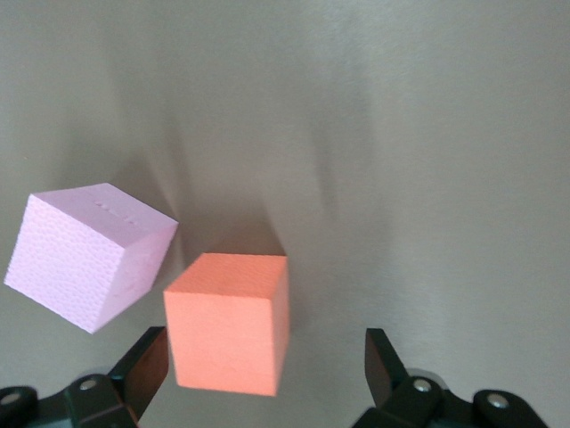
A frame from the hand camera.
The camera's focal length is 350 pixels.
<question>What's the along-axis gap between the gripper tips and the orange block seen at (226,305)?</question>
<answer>Close to 2.1 centimeters.</answer>
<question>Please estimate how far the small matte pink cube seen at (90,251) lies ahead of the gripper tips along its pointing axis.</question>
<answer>Approximately 2.4 centimeters.</answer>
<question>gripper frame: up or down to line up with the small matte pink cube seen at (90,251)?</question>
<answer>You'd move up.</answer>
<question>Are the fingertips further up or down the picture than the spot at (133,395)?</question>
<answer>The fingertips are further up in the picture.</answer>
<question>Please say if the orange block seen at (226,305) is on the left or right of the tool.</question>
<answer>Pretty sure it's left.</answer>
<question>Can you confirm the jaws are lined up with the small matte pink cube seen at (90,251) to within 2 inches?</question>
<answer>No.</answer>
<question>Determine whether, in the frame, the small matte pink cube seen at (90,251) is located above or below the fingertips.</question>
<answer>The small matte pink cube seen at (90,251) appears above the fingertips in the frame.</answer>
